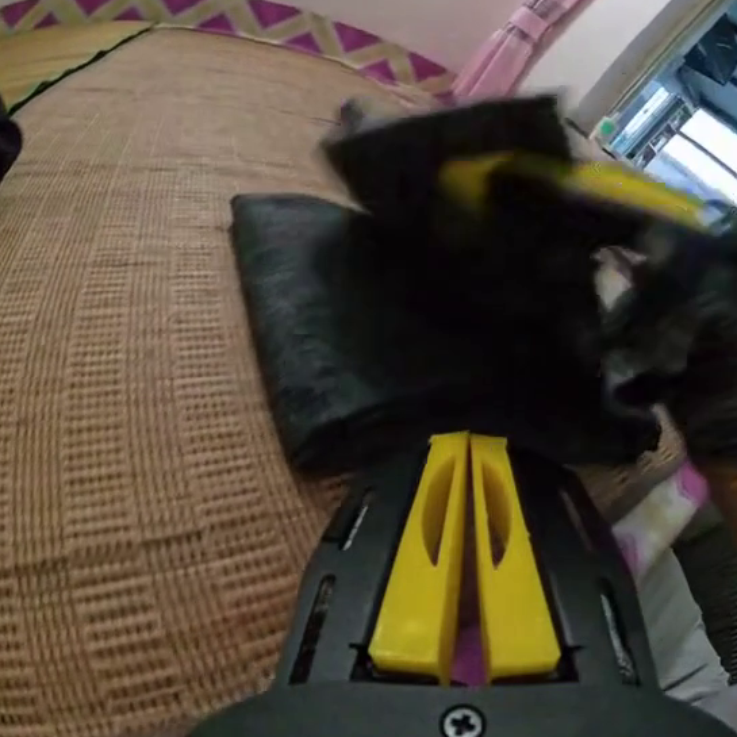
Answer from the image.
Can you tell me whether the spot at pixel (308,491) or the spot at pixel (280,122) is closer to the camera?
Answer:
The spot at pixel (308,491).
Can you tell me whether the spot at pixel (701,529) or the spot at pixel (211,682) is closer to the camera?
Answer:
The spot at pixel (211,682).
Can you tell me whether the spot at pixel (340,720) or the spot at pixel (302,545) is closer to the camera?
Answer:
The spot at pixel (340,720).
What depth does the camera see the spot at pixel (306,511) at? No need to be exact.
Answer:
0.18 meters.
Calculate the distance from the spot at pixel (701,529) to the spot at pixel (280,122). No need to be exact.
Answer:
1.48 meters.
